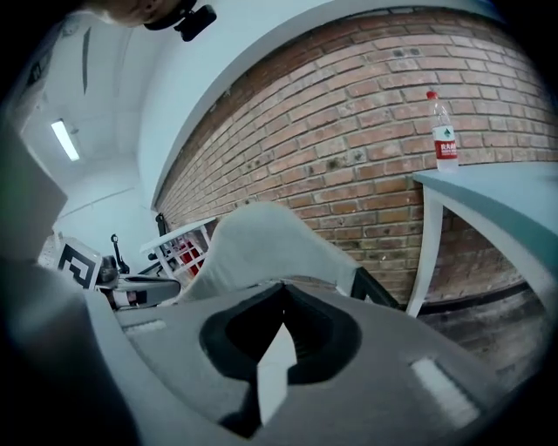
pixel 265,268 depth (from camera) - 42.5 centimetres
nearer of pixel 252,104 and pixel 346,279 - pixel 346,279
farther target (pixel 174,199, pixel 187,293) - pixel 174,199
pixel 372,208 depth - 43.3 centimetres
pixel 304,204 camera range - 57.5 centimetres
